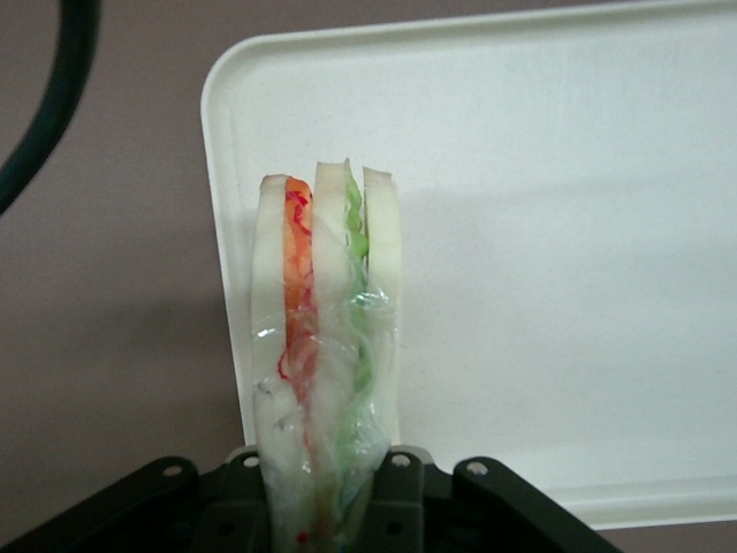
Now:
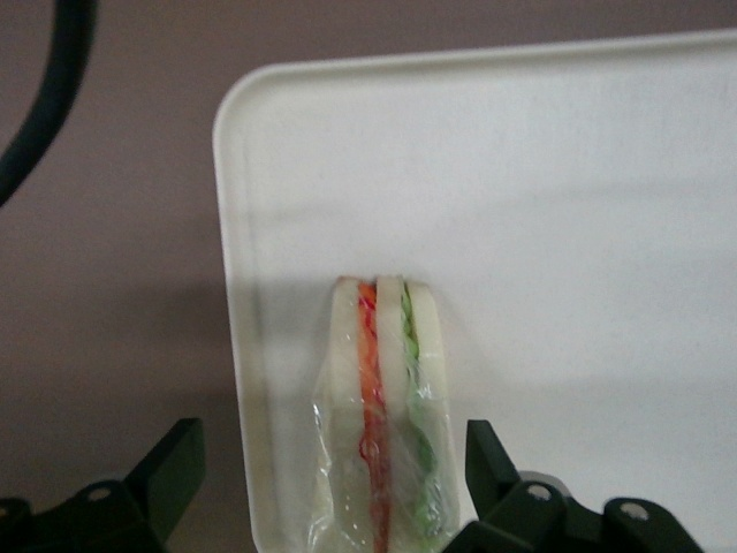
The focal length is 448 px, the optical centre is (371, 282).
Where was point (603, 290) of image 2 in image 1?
[577, 243]
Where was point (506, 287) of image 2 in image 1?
[487, 243]
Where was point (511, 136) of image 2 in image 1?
[487, 100]
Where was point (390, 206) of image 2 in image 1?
hidden
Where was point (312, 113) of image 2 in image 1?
[298, 82]
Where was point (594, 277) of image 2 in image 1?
[568, 230]
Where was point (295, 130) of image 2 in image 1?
[281, 99]
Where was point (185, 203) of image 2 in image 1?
[175, 174]
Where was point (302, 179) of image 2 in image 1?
[290, 146]
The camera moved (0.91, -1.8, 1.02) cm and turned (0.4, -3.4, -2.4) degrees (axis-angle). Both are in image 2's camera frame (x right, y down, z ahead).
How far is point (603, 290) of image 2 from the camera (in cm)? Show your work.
Match in image 1: (577, 243)
Lens distortion: small
Without the rotation = (577, 243) rotated by (-0.4, 3.4, 2.4) degrees = (611, 255)
Parallax in y = 255 - 290 = -35 px
Pixels from centre = 255 - 282 = -27 px
Depth = (focal length * move down - pixels from centre * move ahead) / parallax = (448 * (-1.8) - (-27) * 1.02) / (-35) = (-806.4 - (-27.54)) / (-35) = -778.86 / (-35) = 22.3 cm
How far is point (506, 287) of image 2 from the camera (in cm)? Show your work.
Match in image 1: (487, 243)
Lens distortion: small
Without the rotation = (487, 243) rotated by (-0.4, 3.4, 2.4) degrees = (517, 251)
Parallax in y = 251 - 287 = -36 px
Pixels from centre = 251 - 282 = -31 px
Depth = (focal length * move down - pixels from centre * move ahead) / parallax = (448 * (-1.8) - (-31) * 1.02) / (-36) = (-806.4 - (-31.62)) / (-36) = -774.78 / (-36) = 21.5 cm
